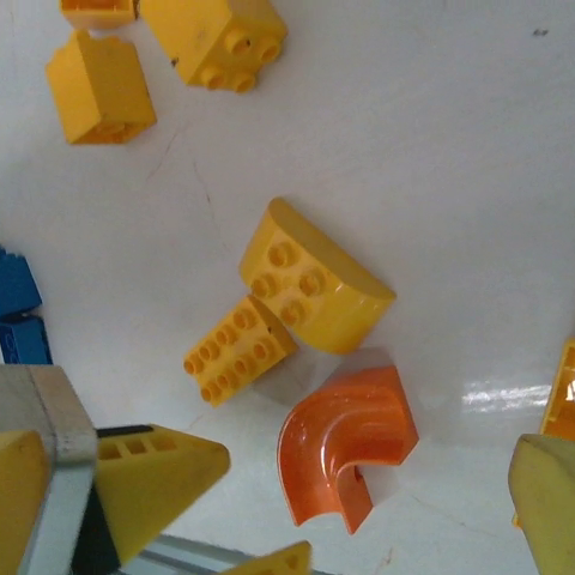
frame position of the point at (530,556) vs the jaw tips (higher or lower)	lower
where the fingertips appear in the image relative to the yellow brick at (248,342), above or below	below
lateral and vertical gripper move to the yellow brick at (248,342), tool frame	0.5 in to the left and 1.8 in down
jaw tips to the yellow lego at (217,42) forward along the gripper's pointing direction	4.3 in
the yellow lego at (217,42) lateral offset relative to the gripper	0.8 in to the left
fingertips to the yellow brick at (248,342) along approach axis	4.4 in
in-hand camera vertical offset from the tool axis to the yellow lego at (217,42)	3.0 in up
